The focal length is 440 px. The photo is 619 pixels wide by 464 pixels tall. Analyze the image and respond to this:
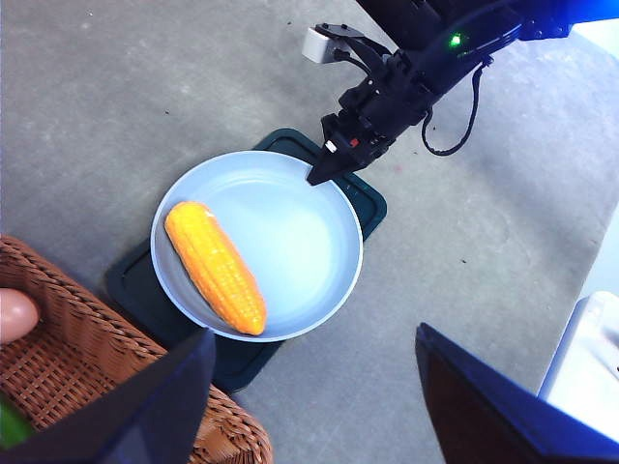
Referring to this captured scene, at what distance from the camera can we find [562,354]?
0.468 meters

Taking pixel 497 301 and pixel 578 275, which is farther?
pixel 578 275

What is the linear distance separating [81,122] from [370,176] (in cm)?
33.2

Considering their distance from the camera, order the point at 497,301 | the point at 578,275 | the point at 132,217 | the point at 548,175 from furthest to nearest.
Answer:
the point at 548,175
the point at 578,275
the point at 497,301
the point at 132,217

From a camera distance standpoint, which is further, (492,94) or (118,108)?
(492,94)

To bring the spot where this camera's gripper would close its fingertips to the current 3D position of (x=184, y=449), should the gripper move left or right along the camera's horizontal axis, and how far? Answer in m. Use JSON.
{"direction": "left", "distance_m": 0.031}

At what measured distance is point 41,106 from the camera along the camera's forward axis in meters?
0.488

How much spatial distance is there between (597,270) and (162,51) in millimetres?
599

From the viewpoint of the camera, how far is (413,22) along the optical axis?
348mm

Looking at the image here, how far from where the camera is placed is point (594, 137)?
63.9cm

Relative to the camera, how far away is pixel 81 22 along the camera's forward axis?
0.556 metres

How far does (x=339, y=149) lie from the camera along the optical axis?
1.422 feet

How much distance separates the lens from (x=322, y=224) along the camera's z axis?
480 millimetres

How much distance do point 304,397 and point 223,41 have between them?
46.0cm

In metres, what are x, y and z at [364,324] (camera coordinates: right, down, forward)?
(0.047, 0.092, 0.441)

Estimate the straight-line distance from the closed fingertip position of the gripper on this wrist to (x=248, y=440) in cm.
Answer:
23.6

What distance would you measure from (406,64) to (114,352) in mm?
330

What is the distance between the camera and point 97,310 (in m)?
0.340

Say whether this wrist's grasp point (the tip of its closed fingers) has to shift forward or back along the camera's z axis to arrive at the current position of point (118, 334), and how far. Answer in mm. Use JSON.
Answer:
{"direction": "forward", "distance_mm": 211}

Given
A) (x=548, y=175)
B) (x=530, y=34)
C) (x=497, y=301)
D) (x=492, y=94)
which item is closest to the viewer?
(x=530, y=34)

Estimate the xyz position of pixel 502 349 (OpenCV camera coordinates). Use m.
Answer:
(0.192, 0.121, 0.458)

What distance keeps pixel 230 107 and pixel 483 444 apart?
1.675ft

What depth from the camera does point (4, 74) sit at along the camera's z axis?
1.634 ft

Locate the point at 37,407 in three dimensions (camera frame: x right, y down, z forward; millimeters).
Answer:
(-218, 137, 343)

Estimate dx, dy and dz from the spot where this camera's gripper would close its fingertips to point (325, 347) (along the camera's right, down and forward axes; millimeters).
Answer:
(7, 81, 299)

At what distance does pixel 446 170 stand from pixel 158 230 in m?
0.352
